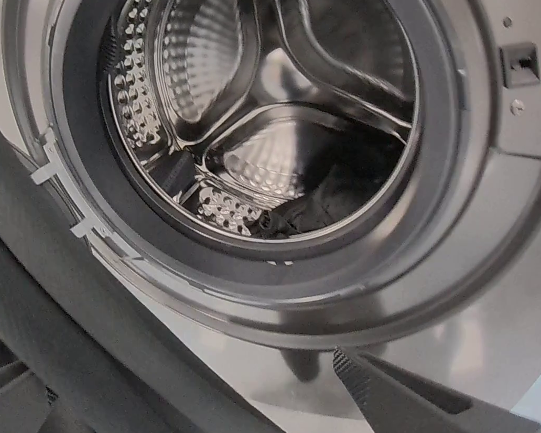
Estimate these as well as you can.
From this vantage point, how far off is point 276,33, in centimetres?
About 36.0 centimetres
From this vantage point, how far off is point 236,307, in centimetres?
About 29.4 centimetres
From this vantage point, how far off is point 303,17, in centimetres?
About 34.4 centimetres
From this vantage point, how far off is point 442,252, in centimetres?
About 18.2 centimetres
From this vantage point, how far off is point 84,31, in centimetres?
About 15.8 centimetres
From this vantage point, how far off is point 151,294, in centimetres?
About 32.5 centimetres
